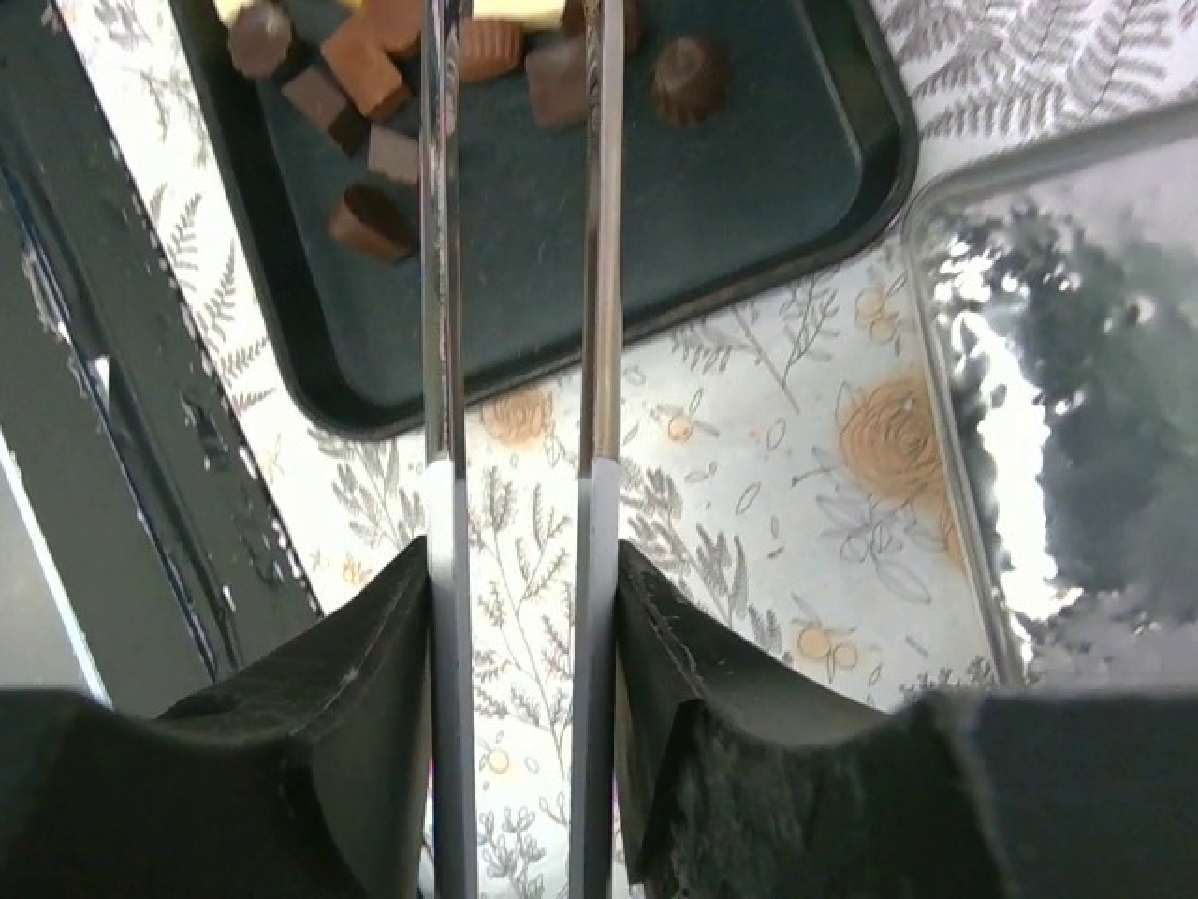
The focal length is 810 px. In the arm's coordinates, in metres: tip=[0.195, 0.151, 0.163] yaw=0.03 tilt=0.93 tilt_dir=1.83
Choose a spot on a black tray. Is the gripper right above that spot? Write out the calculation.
Black tray: pixel (770, 188)
Spot straight below the gripper: (656, 517)
Offset right in the picture ≈ 0.043 m
Offset up in the picture ≈ 0.117 m
Picture right, in the arm's axes = (cos(yaw), sin(yaw)) = (cos(0.03), sin(0.03)) = (1.000, 0.030)
Picture up, in the arm's axes = (-sin(yaw), cos(yaw)) = (-0.030, 1.000)
Move = offset right × picture right + offset up × picture up = 0.043 × (1.000, 0.030) + 0.117 × (-0.030, 1.000) = (0.039, 0.118) m
New position = tip + move = (0.195, 0.151) + (0.039, 0.118) = (0.234, 0.269) m
Length of the move = √(0.039² + 0.118²) = 0.124 m
Lined up (within 0.02 m)? 0.124 ≥ 0.02, so no
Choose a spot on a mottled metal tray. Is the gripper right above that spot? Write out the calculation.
Mottled metal tray: pixel (1112, 261)
Spot straight below the gripper: (656, 517)
Offset right in the picture ≈ 0.147 m
Offset up in the picture ≈ 0.083 m
Picture right, in the arm's axes = (cos(yaw), sin(yaw)) = (cos(0.03), sin(0.03)) = (1.000, 0.030)
Picture up, in the arm's axes = (-sin(yaw), cos(yaw)) = (-0.030, 1.000)
Move = offset right × picture right + offset up × picture up = 0.147 × (1.000, 0.030) + 0.083 × (-0.030, 1.000) = (0.145, 0.087) m
New position = tip + move = (0.195, 0.151) + (0.145, 0.087) = (0.340, 0.238) m
Length of the move = √(0.145² + 0.087²) = 0.169 m
Lined up (within 0.02 m)? 0.169 ≥ 0.02, so no
